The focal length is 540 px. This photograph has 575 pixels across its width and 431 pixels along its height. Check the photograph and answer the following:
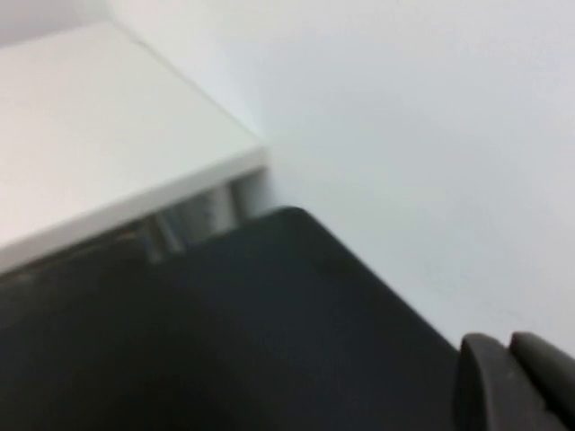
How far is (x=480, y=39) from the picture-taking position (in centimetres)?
34.5

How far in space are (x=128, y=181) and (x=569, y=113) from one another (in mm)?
550

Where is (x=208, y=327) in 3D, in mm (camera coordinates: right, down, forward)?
(-75, 111, 574)

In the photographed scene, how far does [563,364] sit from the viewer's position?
3.83 inches

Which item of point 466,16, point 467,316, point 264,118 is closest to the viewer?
point 466,16

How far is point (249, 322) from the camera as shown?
57.4cm

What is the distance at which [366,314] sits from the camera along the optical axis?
576 millimetres

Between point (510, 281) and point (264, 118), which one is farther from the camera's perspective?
point (264, 118)

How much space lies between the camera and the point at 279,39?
57.8 centimetres

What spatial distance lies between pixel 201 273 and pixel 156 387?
0.492 feet

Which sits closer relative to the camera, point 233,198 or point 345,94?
point 345,94

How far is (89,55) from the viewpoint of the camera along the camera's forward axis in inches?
41.00

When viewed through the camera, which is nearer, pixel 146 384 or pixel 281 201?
pixel 146 384

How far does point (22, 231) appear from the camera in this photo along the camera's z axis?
660 millimetres

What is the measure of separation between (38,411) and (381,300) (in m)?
0.356

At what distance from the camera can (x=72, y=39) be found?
3.622 ft

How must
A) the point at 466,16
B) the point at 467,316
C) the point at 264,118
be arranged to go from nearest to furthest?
1. the point at 466,16
2. the point at 467,316
3. the point at 264,118

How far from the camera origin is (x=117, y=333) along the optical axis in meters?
0.575

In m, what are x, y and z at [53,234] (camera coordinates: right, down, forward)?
(-0.276, 0.015, 0.665)

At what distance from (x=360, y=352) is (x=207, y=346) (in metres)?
0.156

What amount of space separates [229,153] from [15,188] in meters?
0.287

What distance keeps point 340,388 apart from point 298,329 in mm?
80

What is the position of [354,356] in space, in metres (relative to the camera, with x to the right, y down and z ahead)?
(0.073, 0.133, 0.534)
